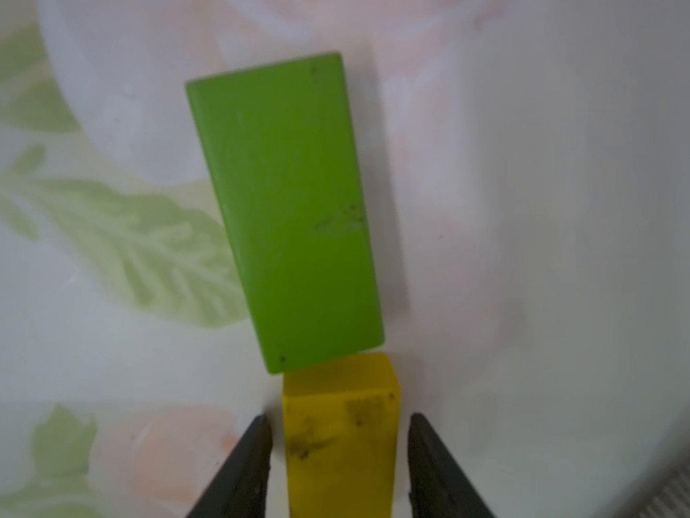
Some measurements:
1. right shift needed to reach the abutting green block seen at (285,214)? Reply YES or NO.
NO
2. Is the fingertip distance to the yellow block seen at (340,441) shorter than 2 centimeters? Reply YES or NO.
YES
